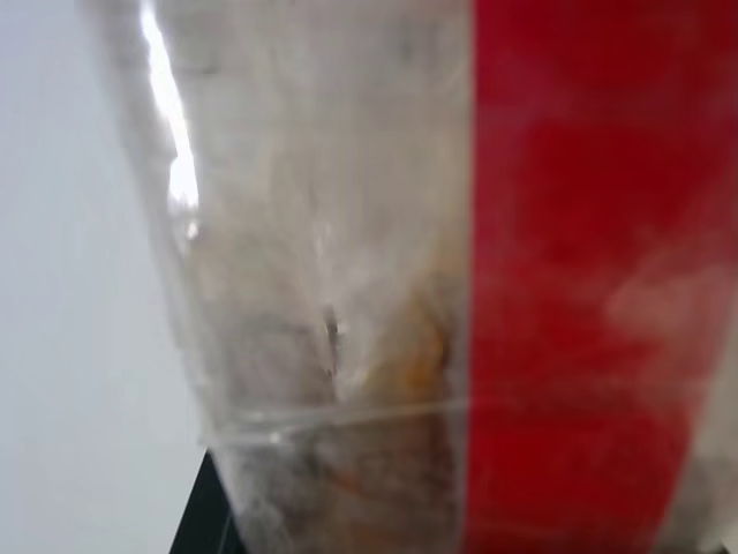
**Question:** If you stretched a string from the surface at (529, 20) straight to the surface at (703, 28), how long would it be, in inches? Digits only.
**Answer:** 2.1

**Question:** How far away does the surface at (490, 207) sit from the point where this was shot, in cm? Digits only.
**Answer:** 12.4

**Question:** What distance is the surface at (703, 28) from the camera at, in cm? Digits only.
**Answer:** 13.2

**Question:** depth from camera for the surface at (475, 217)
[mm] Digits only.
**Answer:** 123

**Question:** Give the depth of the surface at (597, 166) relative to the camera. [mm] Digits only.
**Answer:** 128

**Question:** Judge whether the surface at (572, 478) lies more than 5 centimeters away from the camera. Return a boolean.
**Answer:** true

